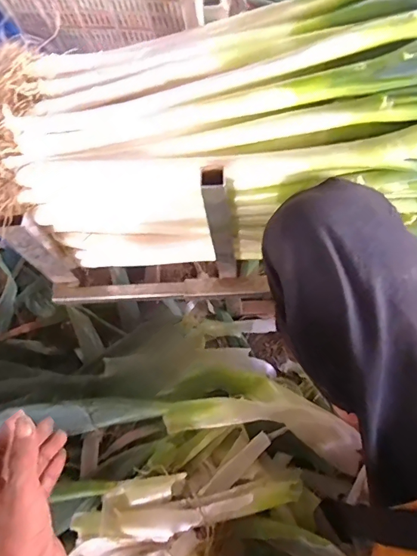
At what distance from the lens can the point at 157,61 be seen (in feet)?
1.694

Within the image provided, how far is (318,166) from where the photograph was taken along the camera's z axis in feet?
1.393

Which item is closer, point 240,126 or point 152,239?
point 240,126

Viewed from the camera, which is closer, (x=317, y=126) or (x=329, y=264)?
(x=329, y=264)

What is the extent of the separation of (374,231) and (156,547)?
0.472m

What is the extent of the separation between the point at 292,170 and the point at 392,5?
0.717 ft

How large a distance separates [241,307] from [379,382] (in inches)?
16.62

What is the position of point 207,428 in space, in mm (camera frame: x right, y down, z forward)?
(0, 197, 602)

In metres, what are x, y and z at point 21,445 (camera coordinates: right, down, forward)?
(-0.170, 0.151, 0.425)

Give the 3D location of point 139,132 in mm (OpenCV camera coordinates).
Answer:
(-79, -167, 494)

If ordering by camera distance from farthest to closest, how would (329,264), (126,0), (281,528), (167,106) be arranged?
(126,0)
(281,528)
(167,106)
(329,264)

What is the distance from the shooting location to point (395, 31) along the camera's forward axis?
404mm

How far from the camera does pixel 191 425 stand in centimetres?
61.2

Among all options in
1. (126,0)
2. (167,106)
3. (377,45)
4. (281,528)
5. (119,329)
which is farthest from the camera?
(126,0)

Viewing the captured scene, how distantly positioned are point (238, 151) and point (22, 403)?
507 mm

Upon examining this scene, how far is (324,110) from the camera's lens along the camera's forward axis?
41.9 centimetres

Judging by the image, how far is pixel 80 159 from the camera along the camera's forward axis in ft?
1.660

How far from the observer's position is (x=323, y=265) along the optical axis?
37.9 cm

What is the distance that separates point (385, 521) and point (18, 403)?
1.730 ft

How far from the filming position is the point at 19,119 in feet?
1.760

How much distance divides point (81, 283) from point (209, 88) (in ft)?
1.171

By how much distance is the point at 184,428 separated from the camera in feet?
2.009

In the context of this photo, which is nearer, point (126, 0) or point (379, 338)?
point (379, 338)
